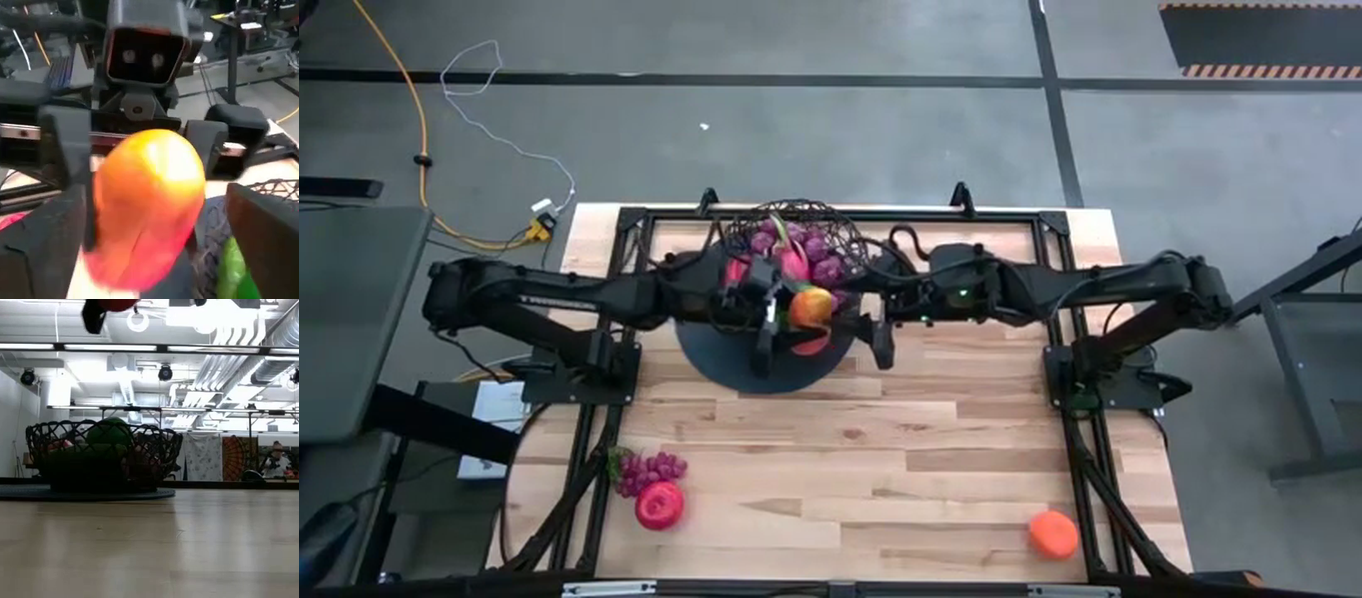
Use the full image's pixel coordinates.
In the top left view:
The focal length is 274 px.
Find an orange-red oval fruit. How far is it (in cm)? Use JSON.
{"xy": [149, 198], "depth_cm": 10.6}
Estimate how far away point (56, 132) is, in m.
0.147
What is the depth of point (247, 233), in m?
0.089
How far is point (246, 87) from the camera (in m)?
2.906
